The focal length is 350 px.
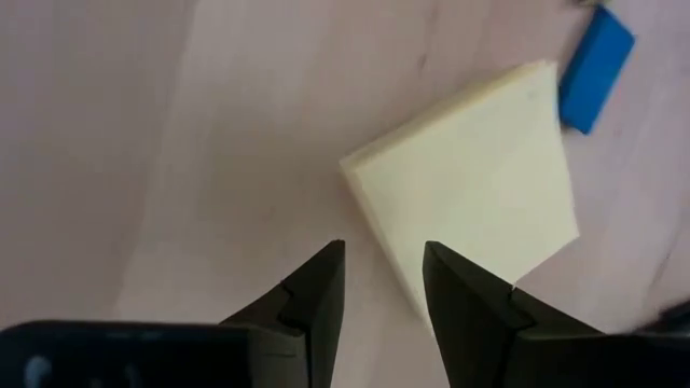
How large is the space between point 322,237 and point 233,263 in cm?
3.2

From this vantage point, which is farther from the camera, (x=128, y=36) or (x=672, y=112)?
(x=672, y=112)

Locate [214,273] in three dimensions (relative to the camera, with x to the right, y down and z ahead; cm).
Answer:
(-4.5, 2.5, 11.7)

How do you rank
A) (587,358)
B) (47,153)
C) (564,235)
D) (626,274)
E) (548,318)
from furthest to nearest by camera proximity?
(626,274) → (564,235) → (47,153) → (548,318) → (587,358)

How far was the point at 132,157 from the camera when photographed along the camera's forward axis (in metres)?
0.104

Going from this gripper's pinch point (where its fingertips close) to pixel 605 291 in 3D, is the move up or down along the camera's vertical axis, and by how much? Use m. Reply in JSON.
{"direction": "down", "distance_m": 0.028}

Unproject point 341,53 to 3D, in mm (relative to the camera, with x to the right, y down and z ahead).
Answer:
(-2, -49, 118)

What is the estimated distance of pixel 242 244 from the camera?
11.8 cm

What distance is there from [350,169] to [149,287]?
0.247ft

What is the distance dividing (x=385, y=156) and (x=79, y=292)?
104mm

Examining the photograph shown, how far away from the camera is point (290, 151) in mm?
118

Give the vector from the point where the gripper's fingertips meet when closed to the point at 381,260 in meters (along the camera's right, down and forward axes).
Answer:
(0.002, 0.005, 0.024)

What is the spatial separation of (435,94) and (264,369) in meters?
0.115

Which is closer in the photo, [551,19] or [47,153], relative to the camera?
[47,153]

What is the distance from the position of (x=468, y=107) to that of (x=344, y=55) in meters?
0.046

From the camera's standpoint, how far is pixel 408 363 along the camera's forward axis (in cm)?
14.5

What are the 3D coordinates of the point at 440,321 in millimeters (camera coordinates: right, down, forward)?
(23, 32, 89)

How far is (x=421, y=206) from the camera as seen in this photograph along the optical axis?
4.78 inches

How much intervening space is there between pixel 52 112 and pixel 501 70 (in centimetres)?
15.1

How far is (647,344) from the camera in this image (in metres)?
0.035

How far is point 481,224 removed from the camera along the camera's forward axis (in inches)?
5.16

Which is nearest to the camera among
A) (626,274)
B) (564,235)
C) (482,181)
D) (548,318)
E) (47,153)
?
(548,318)

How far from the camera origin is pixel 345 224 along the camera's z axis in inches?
5.03

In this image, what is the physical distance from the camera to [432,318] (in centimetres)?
9.4

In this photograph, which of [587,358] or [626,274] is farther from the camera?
[626,274]

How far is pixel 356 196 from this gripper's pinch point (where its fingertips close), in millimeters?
27

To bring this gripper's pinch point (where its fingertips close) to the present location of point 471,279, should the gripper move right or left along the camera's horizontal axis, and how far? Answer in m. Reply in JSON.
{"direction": "right", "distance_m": 0.018}
